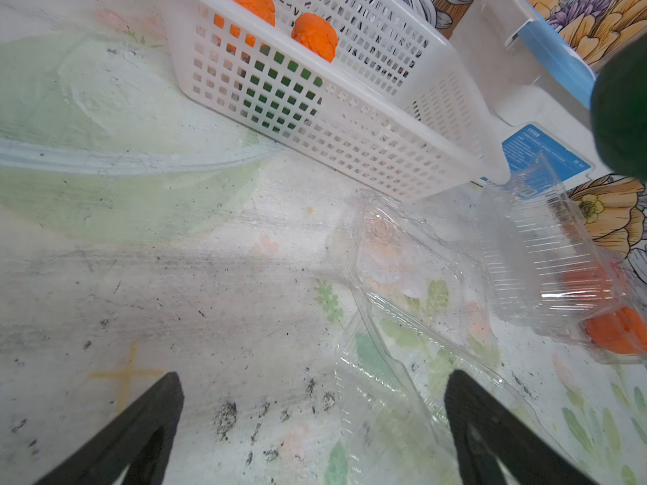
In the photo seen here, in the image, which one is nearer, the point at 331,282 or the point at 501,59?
the point at 331,282

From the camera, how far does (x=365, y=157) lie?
0.864 ft

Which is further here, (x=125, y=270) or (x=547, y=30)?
(x=547, y=30)

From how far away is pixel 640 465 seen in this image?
0.358 m

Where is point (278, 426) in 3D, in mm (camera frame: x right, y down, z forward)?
(-28, 106, 171)

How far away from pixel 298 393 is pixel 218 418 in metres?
0.051

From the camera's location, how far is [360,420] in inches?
7.83

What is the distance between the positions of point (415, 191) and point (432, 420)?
0.203 m

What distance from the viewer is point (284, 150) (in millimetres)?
274

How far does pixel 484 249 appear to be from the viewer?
39.2 cm

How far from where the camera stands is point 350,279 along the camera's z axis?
249 mm

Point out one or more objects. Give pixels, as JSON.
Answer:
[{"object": "opened empty clear container", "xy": [404, 268]}]

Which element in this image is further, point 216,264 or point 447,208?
point 447,208

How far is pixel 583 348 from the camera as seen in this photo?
0.415 metres

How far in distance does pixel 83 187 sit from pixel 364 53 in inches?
14.83

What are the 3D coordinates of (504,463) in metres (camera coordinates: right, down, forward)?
(0.045, 0.052, 0.071)

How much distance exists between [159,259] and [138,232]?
0.070 ft

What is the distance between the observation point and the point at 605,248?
60.3 cm
